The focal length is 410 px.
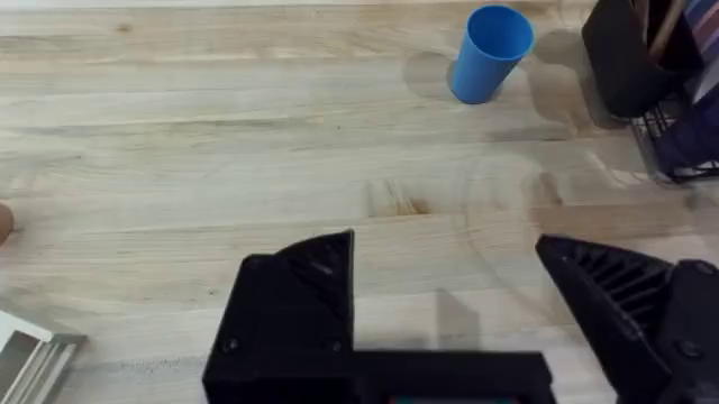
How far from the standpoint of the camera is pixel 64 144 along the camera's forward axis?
19.38 inches

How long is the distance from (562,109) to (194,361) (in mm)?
542

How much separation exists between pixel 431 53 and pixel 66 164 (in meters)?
0.483

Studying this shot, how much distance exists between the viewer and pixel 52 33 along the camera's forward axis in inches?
21.36

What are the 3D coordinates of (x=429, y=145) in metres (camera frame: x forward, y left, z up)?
(0.518, -0.093, 0.077)

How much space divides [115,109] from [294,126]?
0.225 metres

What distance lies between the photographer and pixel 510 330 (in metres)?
0.448

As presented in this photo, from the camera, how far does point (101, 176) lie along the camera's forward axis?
0.481m

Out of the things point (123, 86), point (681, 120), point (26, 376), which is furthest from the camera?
point (123, 86)

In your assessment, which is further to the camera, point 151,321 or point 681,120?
point 681,120

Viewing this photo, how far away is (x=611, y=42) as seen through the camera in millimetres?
481

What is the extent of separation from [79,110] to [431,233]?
18.09 inches

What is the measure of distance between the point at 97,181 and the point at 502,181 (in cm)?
48.6

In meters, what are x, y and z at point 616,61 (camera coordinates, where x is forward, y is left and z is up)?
(0.475, -0.302, 0.168)

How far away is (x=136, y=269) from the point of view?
0.449 meters

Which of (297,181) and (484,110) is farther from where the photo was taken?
(484,110)

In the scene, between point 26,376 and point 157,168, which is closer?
point 26,376

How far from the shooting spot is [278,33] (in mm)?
562

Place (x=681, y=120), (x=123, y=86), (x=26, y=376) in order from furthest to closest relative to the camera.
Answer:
(x=123, y=86) → (x=681, y=120) → (x=26, y=376)

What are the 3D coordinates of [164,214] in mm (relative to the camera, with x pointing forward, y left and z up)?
(470, 220, -10)

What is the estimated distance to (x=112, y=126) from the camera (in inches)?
19.81

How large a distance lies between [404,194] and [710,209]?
0.383 m

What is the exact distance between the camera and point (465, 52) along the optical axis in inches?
18.24
